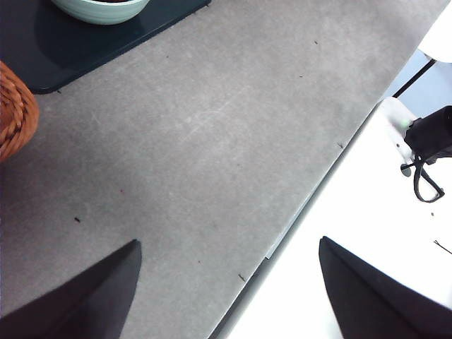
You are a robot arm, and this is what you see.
If arms enter from the left and right edges of the photo and the nearer arm always does the grasp, should the right arm take the bowl @ <88, 10>?
no
Is the right half of the image free of the part of the bowl @ <88, 10>?
yes
